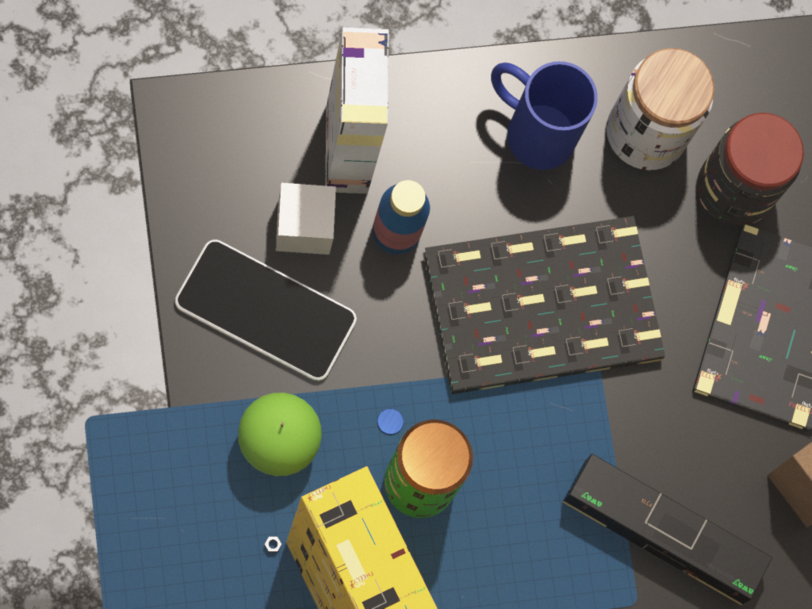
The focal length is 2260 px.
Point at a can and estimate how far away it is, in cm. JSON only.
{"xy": [428, 468], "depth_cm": 194.2}
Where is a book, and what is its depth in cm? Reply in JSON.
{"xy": [763, 331], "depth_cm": 212.5}
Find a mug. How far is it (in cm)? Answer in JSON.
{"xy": [553, 104], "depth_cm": 216.3}
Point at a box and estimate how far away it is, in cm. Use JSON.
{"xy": [357, 109], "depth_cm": 194.8}
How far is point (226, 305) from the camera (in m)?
2.08
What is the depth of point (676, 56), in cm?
206.5
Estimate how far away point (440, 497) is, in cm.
195.7
